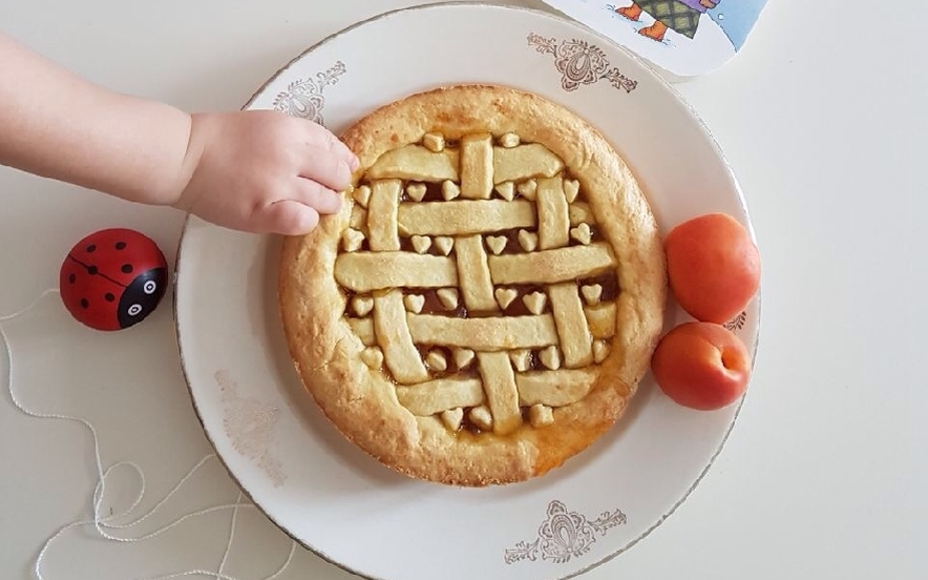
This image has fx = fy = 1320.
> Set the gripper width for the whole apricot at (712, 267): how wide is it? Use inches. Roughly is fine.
2 inches
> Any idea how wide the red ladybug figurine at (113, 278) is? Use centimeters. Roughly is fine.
4 centimeters
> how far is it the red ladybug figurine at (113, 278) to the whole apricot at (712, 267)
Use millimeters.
264 millimeters
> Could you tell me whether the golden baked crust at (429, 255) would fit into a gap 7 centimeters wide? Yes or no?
No
